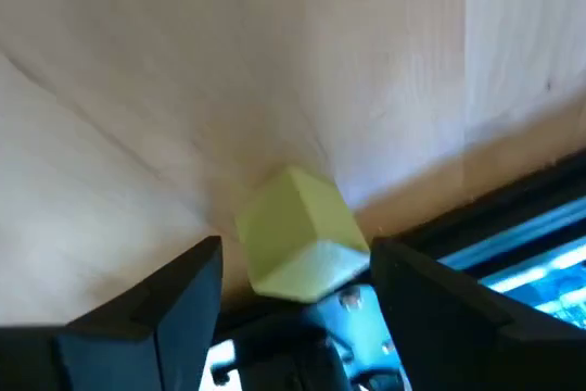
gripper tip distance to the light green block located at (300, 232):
1.1 centimetres
